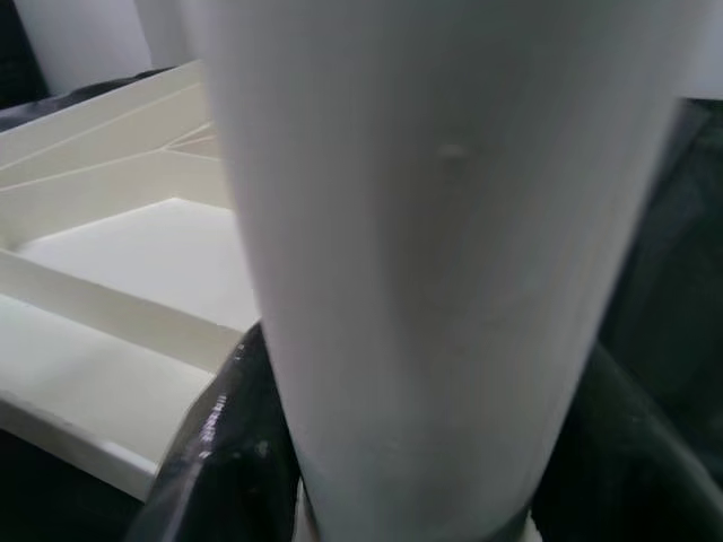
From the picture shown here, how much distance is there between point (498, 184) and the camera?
4.6cm

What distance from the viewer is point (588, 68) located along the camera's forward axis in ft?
0.139

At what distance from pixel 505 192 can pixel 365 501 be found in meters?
0.043

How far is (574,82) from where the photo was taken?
0.043 metres

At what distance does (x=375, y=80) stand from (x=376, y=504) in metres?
0.051

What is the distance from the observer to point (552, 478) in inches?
2.42

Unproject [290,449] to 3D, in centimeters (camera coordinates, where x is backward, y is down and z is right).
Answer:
(-6.2, 2.5, -1.0)

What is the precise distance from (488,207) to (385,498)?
1.53 inches

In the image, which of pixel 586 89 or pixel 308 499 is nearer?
pixel 586 89

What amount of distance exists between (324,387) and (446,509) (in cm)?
2.3

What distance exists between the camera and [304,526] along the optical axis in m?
0.069

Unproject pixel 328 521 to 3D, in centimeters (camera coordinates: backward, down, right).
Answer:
(-6.5, 3.7, -0.5)

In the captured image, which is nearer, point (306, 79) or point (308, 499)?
point (306, 79)

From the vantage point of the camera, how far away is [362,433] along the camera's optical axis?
5.5 centimetres

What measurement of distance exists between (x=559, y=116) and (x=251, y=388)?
0.167 ft

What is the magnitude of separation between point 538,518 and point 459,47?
62mm

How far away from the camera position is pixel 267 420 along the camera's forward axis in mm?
60

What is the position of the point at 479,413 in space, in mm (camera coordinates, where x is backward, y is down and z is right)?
(-53, 17, 13)

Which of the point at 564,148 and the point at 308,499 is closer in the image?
the point at 564,148

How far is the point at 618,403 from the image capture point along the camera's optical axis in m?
0.059

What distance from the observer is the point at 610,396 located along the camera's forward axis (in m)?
0.059
